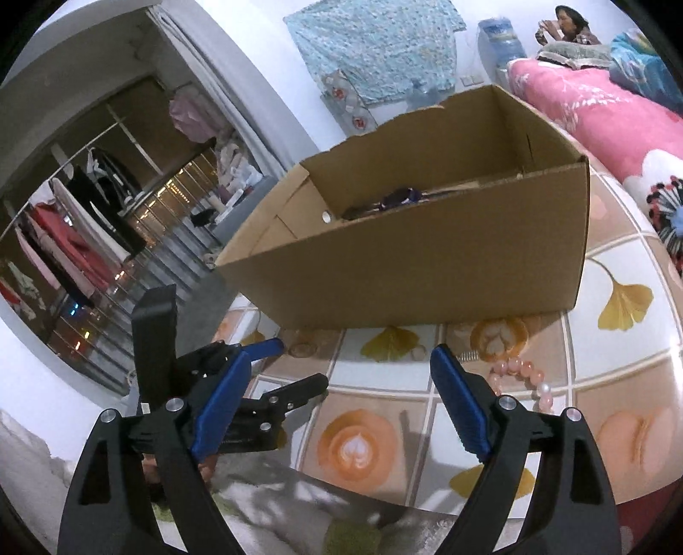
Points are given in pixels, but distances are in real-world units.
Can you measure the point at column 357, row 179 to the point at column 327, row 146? Approx. 178.1 cm.
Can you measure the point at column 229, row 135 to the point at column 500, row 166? Approx. 228.9 cm.
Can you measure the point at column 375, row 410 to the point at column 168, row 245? Approx. 267.0 cm.
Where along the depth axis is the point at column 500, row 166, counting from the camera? Approx. 25.9 cm.
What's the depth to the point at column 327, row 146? Approx. 187.4 cm.
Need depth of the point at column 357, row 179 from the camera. Approx. 35.6 cm.
